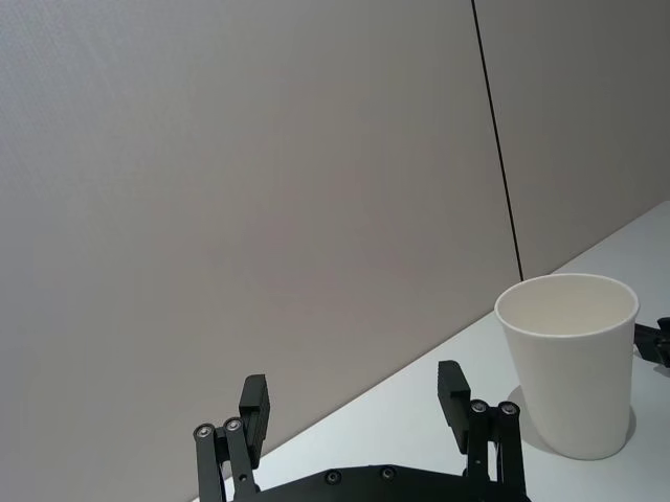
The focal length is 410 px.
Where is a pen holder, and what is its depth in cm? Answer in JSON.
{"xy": [572, 361], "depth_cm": 24.2}
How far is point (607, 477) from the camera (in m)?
0.271
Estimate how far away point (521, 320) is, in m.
0.308
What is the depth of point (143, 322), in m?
0.316
